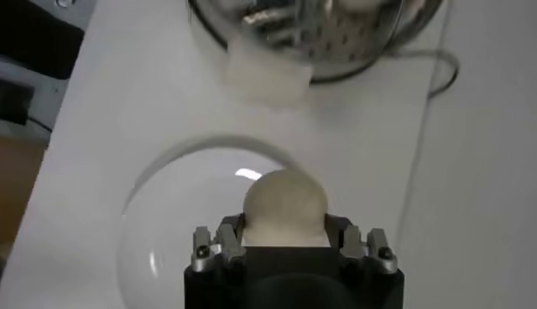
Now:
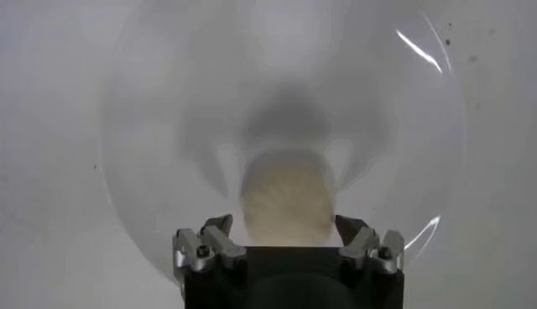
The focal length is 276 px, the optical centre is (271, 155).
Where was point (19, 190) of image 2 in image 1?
[53, 245]
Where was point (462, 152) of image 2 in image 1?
hidden
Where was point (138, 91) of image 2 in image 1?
[146, 209]
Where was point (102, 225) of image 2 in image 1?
[97, 277]
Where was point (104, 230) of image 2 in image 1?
[97, 280]
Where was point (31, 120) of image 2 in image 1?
[75, 206]
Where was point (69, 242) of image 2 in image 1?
[72, 283]
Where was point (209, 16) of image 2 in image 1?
[197, 178]
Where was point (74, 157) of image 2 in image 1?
[93, 233]
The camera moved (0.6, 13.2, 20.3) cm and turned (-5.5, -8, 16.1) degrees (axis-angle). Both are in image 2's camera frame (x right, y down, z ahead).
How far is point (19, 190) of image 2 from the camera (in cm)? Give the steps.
In image 1: (53, 245)
Lens distortion: small
Without the rotation = (53, 245) rotated by (5.5, 8, -16.1) degrees = (140, 255)
Parallax in x = 140 - 19 = 121 px
Pixels from centre = 140 - 271 = -131 px
Depth = (focal length * move right - pixels from centre * move ahead) / parallax = (276 * 0.6 - (-131) * 20.3) / 121 = (165.6 - (-2659.3)) / 121 = 2824.9 / 121 = 23.3 cm
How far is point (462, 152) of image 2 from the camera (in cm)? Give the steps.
In image 1: hidden, so can't triangulate
Depth by eye: about 26.5 cm
